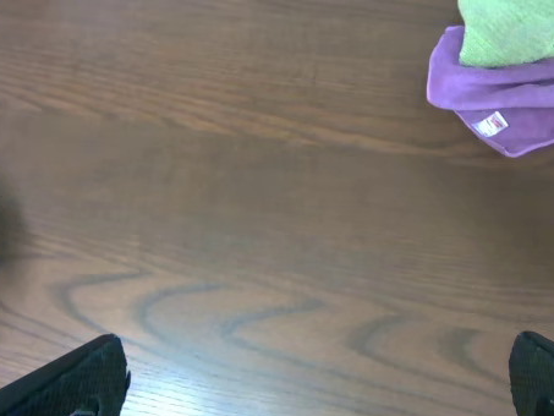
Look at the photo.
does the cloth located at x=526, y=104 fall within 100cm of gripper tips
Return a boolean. True
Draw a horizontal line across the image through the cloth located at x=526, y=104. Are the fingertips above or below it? Below
